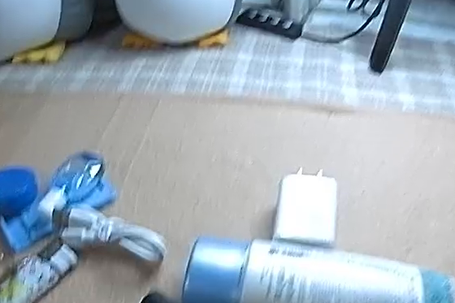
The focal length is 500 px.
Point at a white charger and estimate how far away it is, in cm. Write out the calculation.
Location: (305, 208)
Opposite edges: (276, 203), (337, 211)
Span in the image = √((337 - 276)² + (211 - 203)²) = 62 px
Physical span ≈ 3.5 cm
Depth = focal length · physical span / span in the image = 500 · 3.5 / 62 = 28.2 cm
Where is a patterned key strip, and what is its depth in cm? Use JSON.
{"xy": [15, 297], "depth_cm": 26.1}
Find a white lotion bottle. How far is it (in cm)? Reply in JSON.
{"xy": [320, 289], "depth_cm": 23.6}
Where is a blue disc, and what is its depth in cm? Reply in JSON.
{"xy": [3, 189], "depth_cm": 31.0}
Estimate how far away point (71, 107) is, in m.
0.404
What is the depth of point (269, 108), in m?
0.386
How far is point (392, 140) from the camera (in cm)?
35.2
